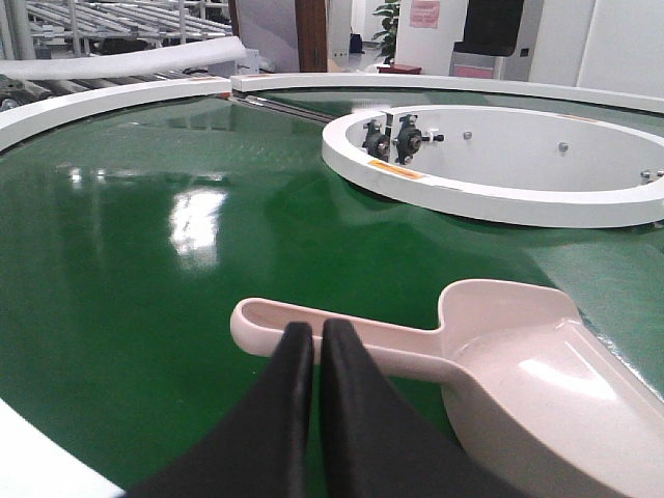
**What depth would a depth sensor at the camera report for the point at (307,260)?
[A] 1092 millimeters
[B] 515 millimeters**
B

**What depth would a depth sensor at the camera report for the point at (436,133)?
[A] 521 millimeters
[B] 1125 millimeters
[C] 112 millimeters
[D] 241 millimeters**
B

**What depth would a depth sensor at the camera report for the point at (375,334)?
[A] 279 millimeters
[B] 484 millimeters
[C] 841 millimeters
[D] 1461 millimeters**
A

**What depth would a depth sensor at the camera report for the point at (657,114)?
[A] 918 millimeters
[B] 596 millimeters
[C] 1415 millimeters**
C

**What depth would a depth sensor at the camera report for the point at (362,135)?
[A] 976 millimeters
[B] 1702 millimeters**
A

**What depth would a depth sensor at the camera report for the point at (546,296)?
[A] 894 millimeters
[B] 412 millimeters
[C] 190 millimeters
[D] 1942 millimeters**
B

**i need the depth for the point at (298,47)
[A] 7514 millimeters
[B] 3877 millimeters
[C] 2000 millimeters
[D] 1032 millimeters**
C

